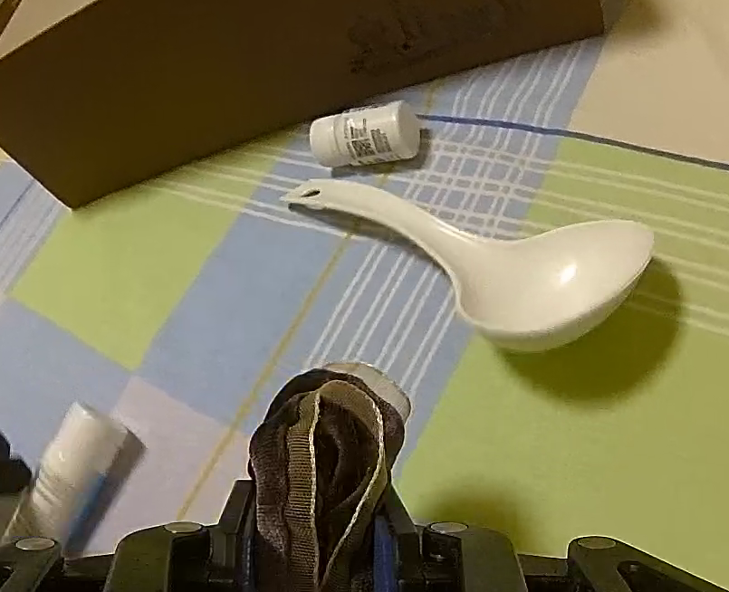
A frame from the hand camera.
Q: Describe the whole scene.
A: A gripper holds a bunched piece of dark fabric with lighter trim above a surface covered in blue, green and pale checked cloth. A white ladle and a small white bottle lie on the cloth, with a large brown box behind them. Another white cylindrical container lies at the lower left.
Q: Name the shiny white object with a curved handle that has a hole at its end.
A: It is a ladle.
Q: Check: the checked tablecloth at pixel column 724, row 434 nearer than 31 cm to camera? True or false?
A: true
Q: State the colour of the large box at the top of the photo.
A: Dark brown
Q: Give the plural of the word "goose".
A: The plural of "goose" is "geese".
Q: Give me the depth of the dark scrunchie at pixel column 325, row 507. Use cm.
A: ~11 cm
